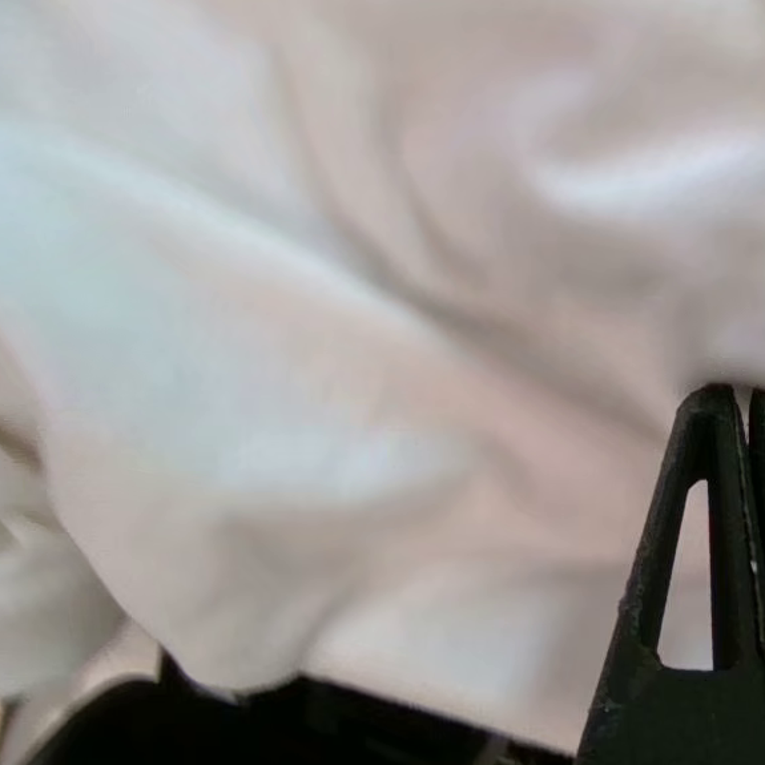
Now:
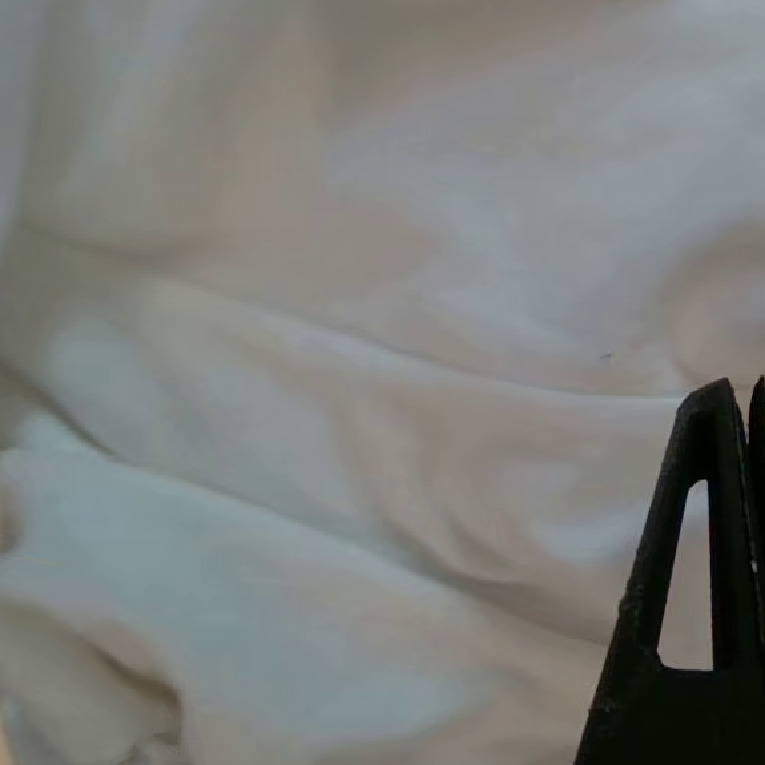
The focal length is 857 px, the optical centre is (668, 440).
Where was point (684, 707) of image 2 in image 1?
on the gripper
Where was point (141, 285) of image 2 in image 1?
out of view
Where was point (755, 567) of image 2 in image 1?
on the gripper
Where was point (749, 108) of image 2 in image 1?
out of view
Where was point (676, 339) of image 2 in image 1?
out of view
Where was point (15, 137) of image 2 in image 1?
out of view
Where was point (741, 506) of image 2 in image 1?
on the gripper
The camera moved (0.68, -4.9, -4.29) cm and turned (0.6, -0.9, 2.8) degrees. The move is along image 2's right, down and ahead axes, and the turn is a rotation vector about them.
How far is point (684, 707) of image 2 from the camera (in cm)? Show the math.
Match in image 1: it moves with the camera, so can't triangulate
Depth by eye ≈ 8.0 cm
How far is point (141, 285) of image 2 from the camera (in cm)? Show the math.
Match in image 1: out of view, so can't triangulate
Depth by eye ≈ 16.6 cm
